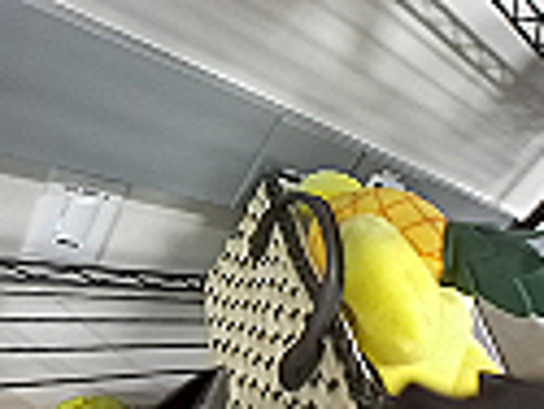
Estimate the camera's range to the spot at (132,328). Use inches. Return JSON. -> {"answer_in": 22.3}
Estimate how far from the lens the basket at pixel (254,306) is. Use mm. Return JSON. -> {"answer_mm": 363}
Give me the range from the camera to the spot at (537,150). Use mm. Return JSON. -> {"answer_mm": 692}
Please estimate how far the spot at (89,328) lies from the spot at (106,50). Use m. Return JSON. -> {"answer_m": 0.390}
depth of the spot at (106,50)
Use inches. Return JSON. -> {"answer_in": 12.2}
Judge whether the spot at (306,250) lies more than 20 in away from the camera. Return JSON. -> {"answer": false}
